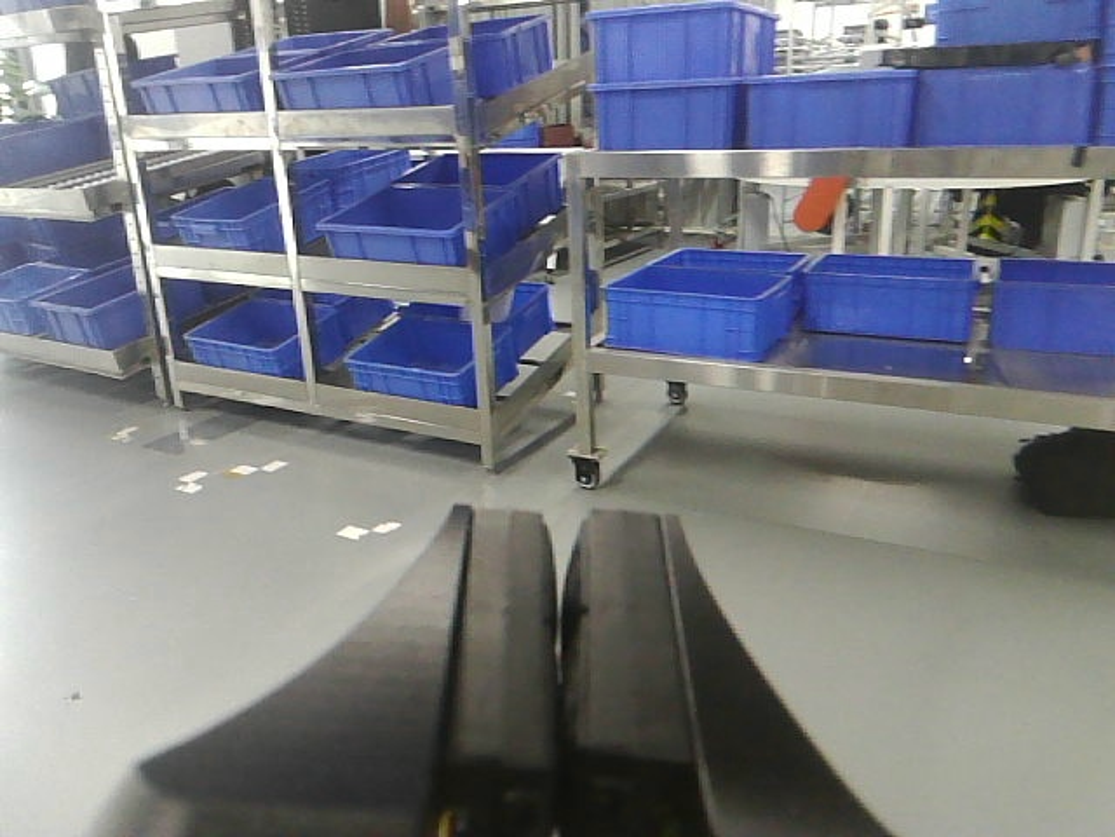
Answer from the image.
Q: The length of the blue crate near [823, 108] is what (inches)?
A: about 13.1 in
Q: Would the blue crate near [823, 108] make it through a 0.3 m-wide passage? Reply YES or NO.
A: YES
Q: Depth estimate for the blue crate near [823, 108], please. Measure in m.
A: about 1.820 m
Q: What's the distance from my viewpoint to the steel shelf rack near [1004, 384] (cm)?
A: about 176.3 cm
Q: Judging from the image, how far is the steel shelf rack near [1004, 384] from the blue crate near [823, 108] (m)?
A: about 0.679 m
